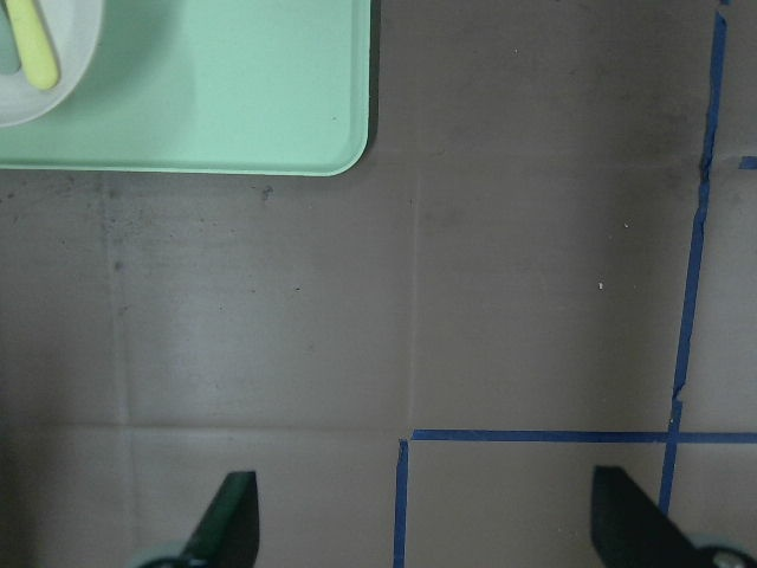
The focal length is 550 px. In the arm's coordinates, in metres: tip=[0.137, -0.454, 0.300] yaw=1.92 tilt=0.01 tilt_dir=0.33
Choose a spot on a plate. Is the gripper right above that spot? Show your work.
Plate: at (75, 20)
Spot straight below the gripper: (396, 309)
Error right in the picture ≈ -0.239 m
Error up in the picture ≈ 0.230 m
Picture right, in the arm's axes = (cos(yaw), sin(yaw)) = (cos(1.92), sin(1.92)) = (-0.342, 0.940)
Picture up, in the arm's axes = (-sin(yaw), cos(yaw)) = (-0.940, -0.342)
Move = error right · picture right + error up · picture up = -0.239 · (-0.342, 0.940) + 0.230 · (-0.940, -0.342) = (-0.134, -0.303) m
New position = tip + move = (0.137, -0.454) + (-0.134, -0.303) = (0.003, -0.757) m
Distance to move = √((-0.134)² + (-0.303)²) = 0.331 m
Lined up (within 0.02 m)? 0.331 ≥ 0.02, so no
